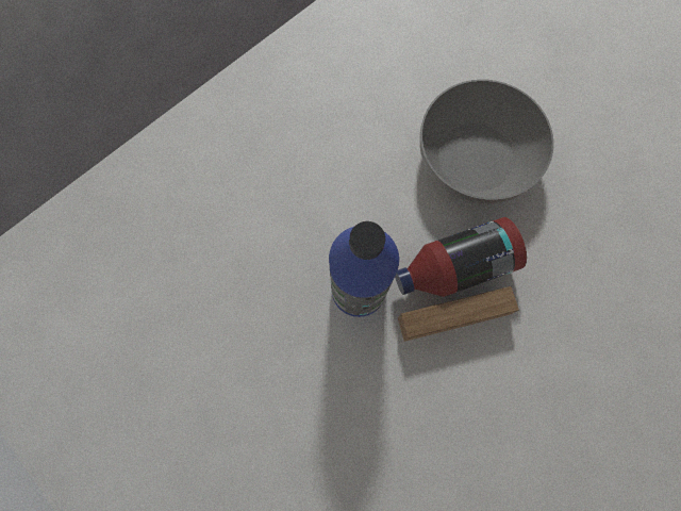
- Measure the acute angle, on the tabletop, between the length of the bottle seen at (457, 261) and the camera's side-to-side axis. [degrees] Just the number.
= 20
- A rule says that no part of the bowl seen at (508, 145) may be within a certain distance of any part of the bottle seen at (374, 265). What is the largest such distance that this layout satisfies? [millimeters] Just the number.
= 122
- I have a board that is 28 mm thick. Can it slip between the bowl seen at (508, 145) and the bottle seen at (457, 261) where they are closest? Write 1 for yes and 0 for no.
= 0
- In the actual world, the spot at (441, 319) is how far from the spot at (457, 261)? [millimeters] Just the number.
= 70
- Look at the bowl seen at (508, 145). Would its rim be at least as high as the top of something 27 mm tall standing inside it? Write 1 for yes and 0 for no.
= 1
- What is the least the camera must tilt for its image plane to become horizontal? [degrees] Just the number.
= 15
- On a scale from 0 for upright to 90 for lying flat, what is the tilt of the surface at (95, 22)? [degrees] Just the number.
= 0
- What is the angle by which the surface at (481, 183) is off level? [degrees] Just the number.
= 0
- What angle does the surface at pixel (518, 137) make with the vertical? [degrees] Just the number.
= 48
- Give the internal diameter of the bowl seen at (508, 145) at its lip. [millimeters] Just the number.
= 158
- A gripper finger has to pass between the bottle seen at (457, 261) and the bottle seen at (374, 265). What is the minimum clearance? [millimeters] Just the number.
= 10
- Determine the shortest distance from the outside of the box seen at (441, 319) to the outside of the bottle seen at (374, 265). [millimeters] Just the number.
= 25
